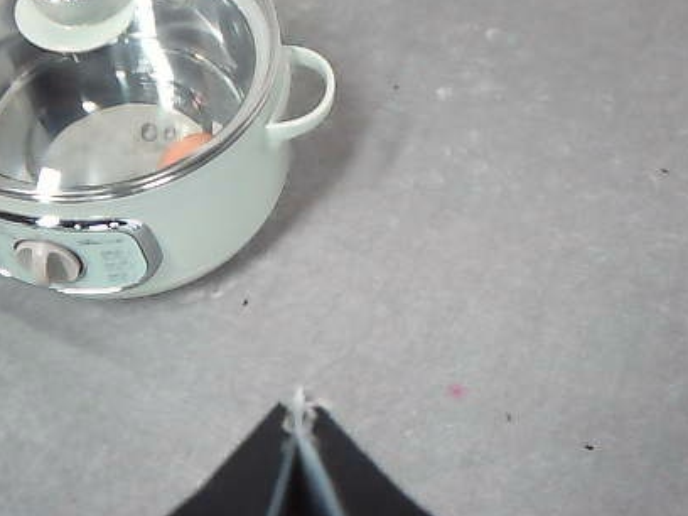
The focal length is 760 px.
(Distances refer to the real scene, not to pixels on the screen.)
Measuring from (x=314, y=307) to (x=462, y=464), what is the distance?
14.6 centimetres

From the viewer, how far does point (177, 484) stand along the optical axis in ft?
1.542

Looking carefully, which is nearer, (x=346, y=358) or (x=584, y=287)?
(x=346, y=358)

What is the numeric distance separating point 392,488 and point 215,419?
0.414 metres

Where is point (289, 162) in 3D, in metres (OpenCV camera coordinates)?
(-0.039, -0.069, 0.545)

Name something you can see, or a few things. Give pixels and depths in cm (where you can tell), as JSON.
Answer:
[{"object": "reddish-brown egg", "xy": [188, 147]}, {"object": "pot", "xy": [176, 209], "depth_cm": 44.6}, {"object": "lid", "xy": [81, 49], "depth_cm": 43.6}]

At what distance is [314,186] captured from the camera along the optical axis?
59.0 cm

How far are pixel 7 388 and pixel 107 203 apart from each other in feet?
0.544

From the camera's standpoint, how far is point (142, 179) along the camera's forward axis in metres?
0.427

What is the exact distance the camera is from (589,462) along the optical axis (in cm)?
49.3

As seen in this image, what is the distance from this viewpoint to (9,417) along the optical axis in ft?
1.588

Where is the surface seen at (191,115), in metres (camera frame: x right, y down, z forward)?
(-0.117, -0.110, 0.582)

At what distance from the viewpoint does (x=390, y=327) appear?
53.3 centimetres

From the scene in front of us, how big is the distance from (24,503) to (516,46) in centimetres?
52.7

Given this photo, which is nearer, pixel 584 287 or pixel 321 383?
pixel 321 383

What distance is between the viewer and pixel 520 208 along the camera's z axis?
589mm

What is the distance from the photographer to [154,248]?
0.458m

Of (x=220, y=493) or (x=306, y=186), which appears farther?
(x=306, y=186)
